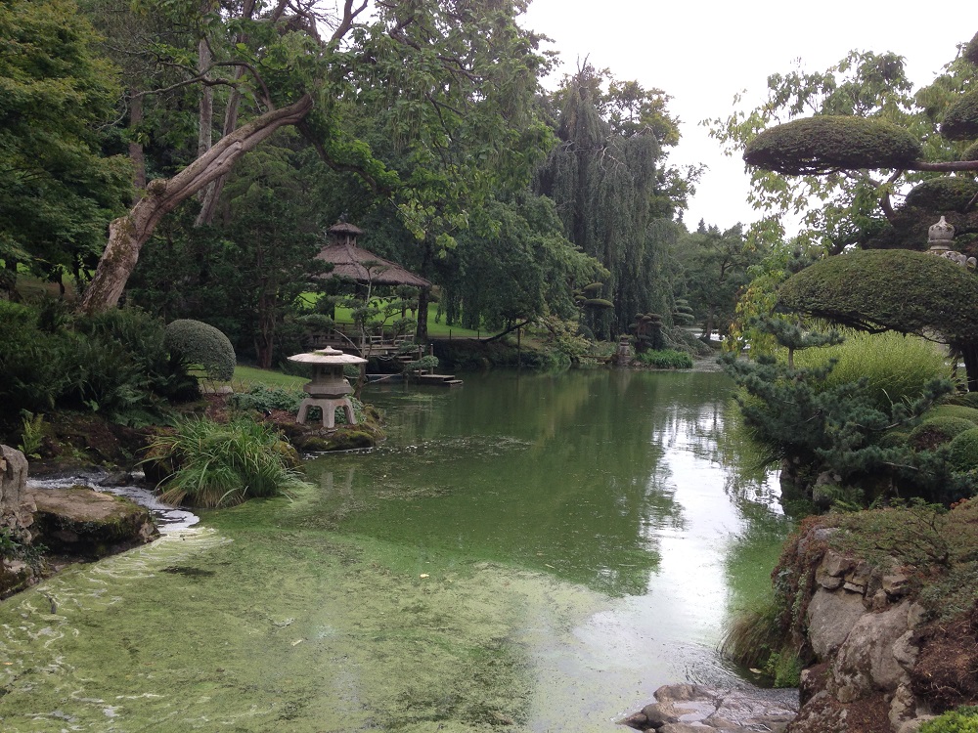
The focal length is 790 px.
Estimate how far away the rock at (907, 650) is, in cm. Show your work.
Opposite edges: (907, 630), (907, 671)
Real size ≈ 14.4 cm
Apparent size = 671 - 630 = 41 px
Depth = focal length * real size / apparent size = 790 * 14.4 / 41 = 277.5 cm
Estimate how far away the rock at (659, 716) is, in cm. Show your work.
Opposite edges: (642, 713), (671, 705)
Real size ≈ 13.1 cm
Apparent size = sqrt((671 - 642)^2 + (713 - 705)^2) = 30 px
Depth = focal length * real size / apparent size = 790 * 13.1 / 30 = 345.0 cm
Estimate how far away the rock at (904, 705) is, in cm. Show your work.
Opposite edges: (905, 684), (895, 732)
Real size ≈ 16.3 cm
Apparent size = sqrt((905 - 895)^2 + (732 - 684)^2) = 49 px
Depth = focal length * real size / apparent size = 790 * 16.3 / 49 = 262.8 cm
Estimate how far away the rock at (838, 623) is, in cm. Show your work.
Opposite edges: (823, 588), (823, 660)
Real size ≈ 32.2 cm
Apparent size = 660 - 588 = 72 px
Depth = focal length * real size / apparent size = 790 * 32.2 / 72 = 353.3 cm
